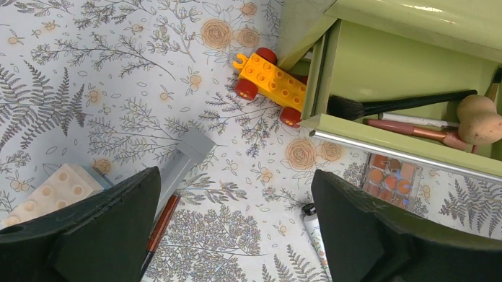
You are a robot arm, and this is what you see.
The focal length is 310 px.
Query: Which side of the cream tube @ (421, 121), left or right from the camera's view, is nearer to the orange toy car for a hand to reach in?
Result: left
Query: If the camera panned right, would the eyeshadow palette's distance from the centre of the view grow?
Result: no
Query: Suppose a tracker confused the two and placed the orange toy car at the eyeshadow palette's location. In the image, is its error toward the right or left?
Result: right
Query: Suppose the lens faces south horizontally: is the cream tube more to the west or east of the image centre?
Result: west
